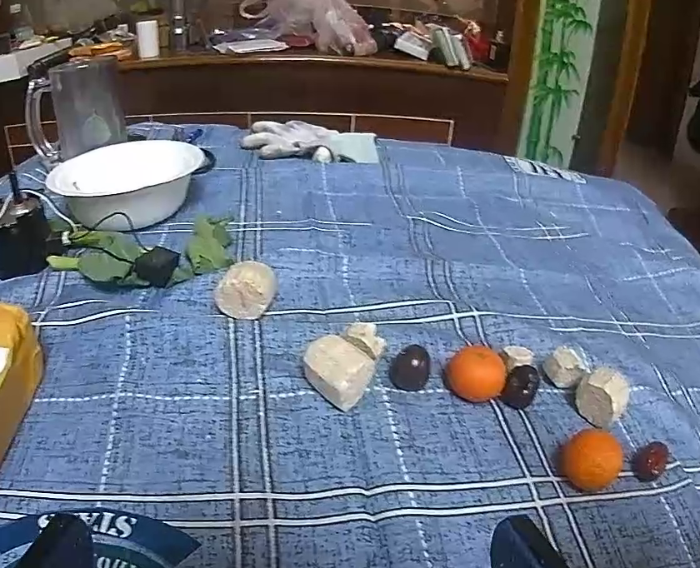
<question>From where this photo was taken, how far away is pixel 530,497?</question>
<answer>about 9.5 inches</answer>
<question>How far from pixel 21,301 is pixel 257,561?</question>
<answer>about 10.9 inches</answer>
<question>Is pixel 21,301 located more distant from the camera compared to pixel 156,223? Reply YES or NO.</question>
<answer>NO</answer>
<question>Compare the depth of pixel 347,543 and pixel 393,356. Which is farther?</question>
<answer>pixel 393,356</answer>
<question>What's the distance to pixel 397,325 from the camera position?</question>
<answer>about 13.9 inches</answer>
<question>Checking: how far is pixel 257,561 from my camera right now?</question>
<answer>about 7.8 inches</answer>
